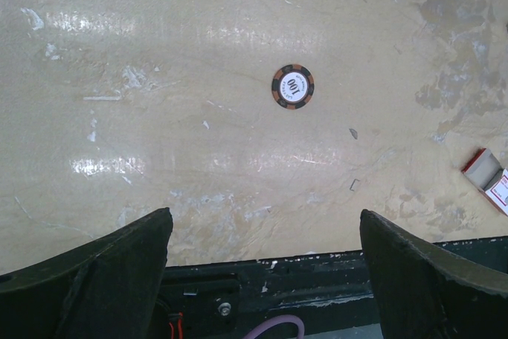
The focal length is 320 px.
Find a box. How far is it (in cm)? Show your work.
Location: (485, 171)
Opposite edges: (484, 194), (507, 170)
Span in pixels = √((507 − 484)² + (194 − 170)²) = 33 px
Actual span ≈ 4.1 cm
Distance from the camera = focal length × actual span ÷ span in pixels = 320 × 4.1 ÷ 33 = 39.8 cm
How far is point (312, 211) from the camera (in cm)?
34.2
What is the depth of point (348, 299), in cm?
39.1
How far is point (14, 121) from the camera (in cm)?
23.4
